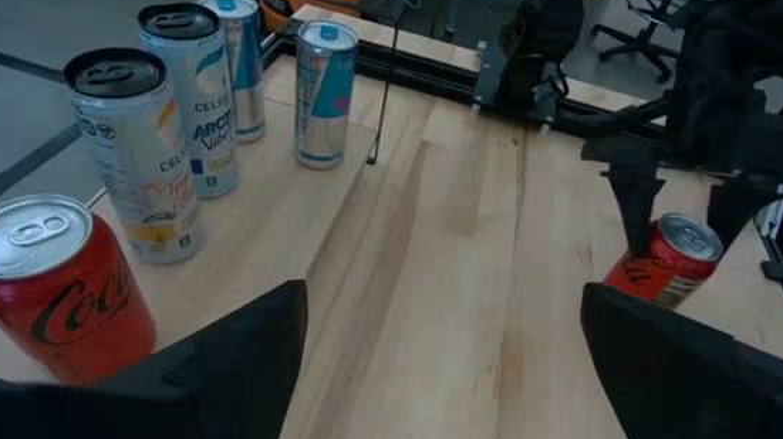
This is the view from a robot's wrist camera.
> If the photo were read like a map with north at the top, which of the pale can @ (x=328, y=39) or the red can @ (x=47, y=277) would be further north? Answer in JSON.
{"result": "the pale can"}
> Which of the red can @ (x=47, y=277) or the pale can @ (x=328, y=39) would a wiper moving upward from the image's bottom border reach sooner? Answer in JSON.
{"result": "the red can"}
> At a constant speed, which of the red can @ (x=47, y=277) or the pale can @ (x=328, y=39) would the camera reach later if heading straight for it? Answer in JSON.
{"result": "the pale can"}
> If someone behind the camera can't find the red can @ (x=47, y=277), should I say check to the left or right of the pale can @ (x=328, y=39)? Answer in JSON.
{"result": "left"}
